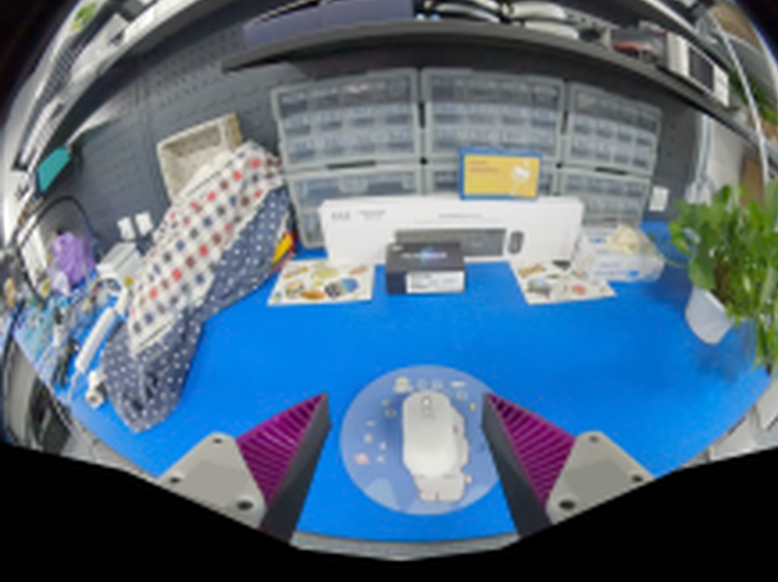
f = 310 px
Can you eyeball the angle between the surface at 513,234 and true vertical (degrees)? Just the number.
0

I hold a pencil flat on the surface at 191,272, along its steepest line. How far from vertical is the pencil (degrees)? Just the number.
6

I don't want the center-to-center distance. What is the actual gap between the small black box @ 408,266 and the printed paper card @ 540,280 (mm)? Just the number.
112

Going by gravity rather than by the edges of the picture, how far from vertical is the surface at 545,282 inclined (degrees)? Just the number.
90

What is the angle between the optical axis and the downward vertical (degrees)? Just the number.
50

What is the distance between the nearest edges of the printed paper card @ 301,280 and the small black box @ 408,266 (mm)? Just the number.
32

